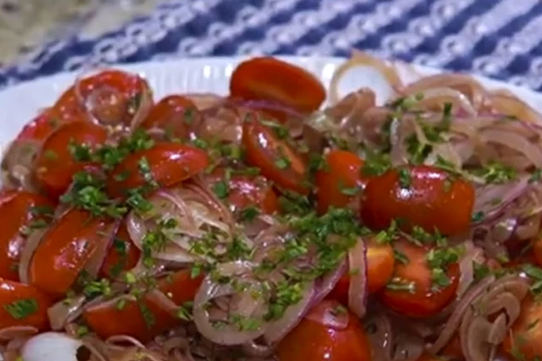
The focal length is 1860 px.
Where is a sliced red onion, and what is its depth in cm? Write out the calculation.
Pixel: (217, 292)
Edges: (219, 265), (225, 344)
Span in the image = √((225 - 219)² + (344 - 265)²) = 79 px
Physical span ≈ 2.5 cm
Distance = focal length × physical span / span in the image = 1860 × 2.5 / 79 = 58.9 cm
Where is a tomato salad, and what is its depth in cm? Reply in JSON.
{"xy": [290, 250], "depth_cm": 59.8}
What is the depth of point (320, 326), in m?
0.58
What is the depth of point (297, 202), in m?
0.63
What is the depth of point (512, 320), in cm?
61.0
